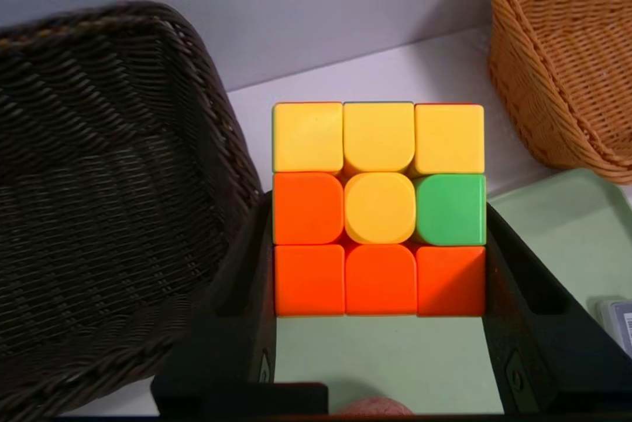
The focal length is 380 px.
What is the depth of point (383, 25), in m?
0.33
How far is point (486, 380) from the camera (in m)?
0.28
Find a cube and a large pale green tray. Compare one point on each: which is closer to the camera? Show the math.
Cube: at (308, 122), depth ~ 10.6 cm
Large pale green tray: at (409, 358), depth ~ 27.9 cm
Comparison: 10.6 < 27.9
Closer: cube
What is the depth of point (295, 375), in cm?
26.9
